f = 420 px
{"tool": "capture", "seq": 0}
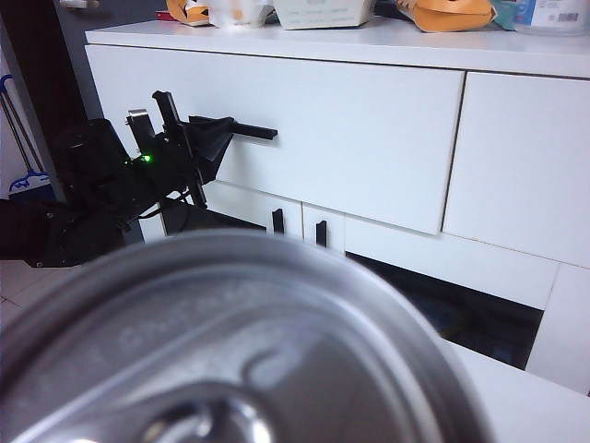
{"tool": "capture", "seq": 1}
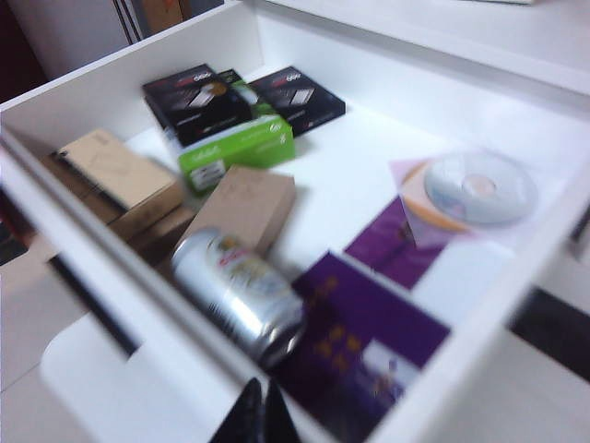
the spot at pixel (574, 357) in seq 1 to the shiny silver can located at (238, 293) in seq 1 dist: 0.432 meters
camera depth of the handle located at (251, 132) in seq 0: 0.577 meters
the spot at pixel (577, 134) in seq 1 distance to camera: 0.382 meters
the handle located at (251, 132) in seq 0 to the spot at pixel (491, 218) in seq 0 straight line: 0.324 meters
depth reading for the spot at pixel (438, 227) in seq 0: 0.512 meters
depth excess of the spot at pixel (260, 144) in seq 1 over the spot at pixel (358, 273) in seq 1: 0.089 meters
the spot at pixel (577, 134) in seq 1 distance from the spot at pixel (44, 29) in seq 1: 2.215 meters
